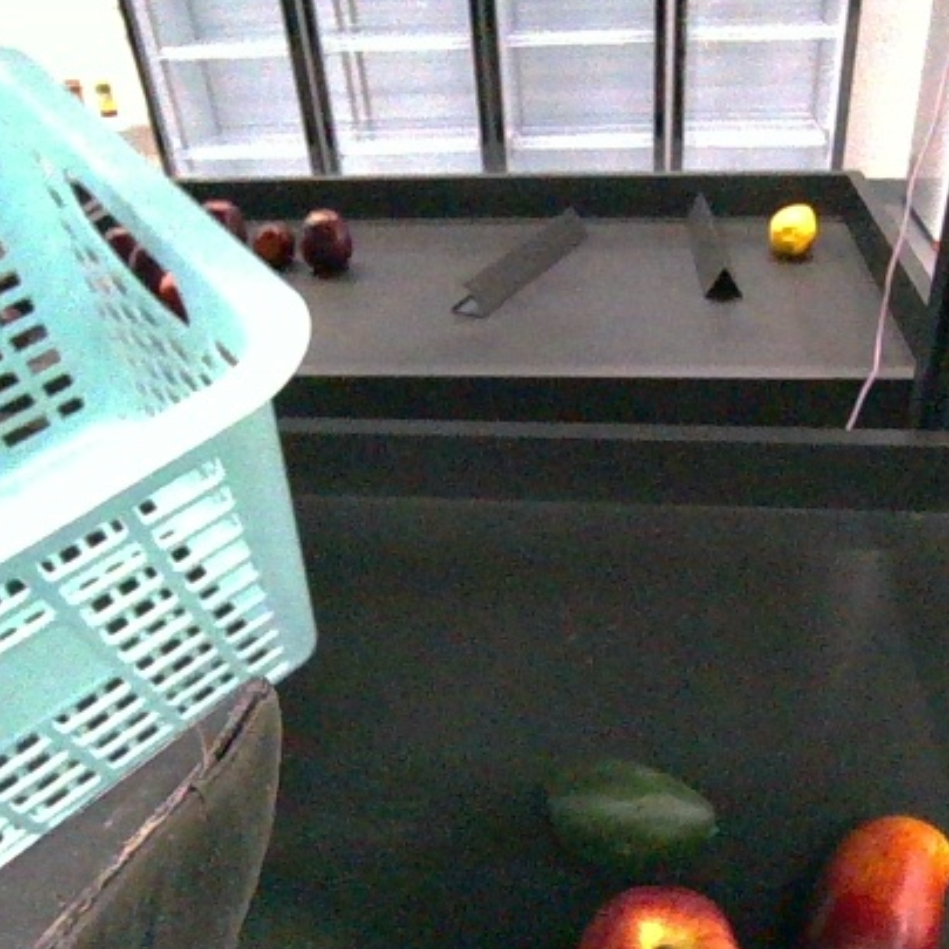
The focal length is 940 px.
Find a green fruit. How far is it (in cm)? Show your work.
Position in the image: (624, 814)
Endpoints: (551, 815), (713, 815)
Apparent size = 713 - 551 = 162 px
Physical size ≈ 9.2 cm
Depth = focal length × physical size / apparent size = 940 × 9.2 / 162 = 53.4 cm
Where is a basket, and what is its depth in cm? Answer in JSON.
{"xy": [57, 444], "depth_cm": 49.6}
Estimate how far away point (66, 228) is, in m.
0.441
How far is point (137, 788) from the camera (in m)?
0.080
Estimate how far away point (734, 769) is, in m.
0.588
